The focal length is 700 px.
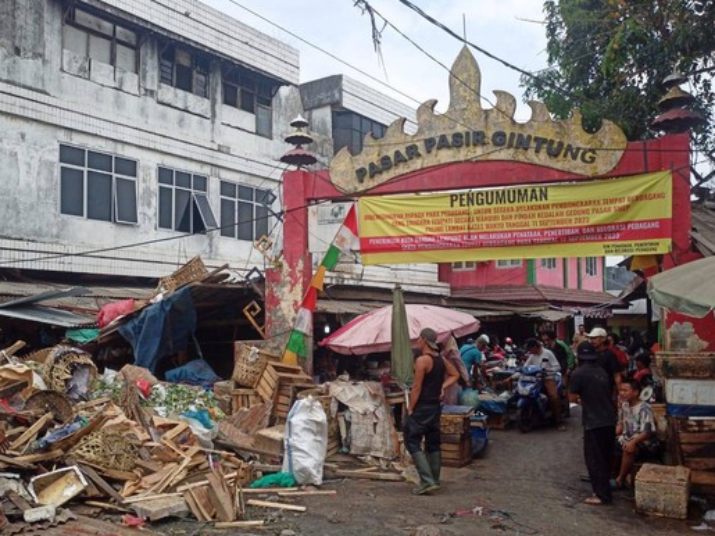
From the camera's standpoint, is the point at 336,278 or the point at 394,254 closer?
the point at 394,254

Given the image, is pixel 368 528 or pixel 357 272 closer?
pixel 368 528

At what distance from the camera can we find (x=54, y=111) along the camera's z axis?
15953mm

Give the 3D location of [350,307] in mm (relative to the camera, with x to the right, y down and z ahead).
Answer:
(-163, 919, 16275)

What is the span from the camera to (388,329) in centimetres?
1145

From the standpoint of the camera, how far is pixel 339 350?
11.6 metres

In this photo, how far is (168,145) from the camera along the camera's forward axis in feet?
60.3

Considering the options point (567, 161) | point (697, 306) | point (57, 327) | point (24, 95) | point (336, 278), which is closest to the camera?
point (697, 306)

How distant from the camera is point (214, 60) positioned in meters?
19.7

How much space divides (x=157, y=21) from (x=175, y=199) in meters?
4.46

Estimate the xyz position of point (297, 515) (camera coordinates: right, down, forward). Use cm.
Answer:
(-63, 263, 737)

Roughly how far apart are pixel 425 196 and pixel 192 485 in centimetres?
603

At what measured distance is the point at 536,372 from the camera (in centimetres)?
1257

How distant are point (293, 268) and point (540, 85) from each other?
721cm

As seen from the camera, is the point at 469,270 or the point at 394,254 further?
the point at 469,270

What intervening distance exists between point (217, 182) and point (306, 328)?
9104mm

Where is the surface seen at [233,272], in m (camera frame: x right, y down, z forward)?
(-3.45, 0.14, 19.57)

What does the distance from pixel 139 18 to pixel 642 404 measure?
48.6 ft

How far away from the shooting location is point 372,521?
7140 mm

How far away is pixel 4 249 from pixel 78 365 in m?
5.99

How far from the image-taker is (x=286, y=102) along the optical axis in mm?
22422

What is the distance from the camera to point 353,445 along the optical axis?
10313mm

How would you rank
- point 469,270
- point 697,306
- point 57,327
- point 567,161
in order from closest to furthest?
point 697,306 → point 567,161 → point 57,327 → point 469,270
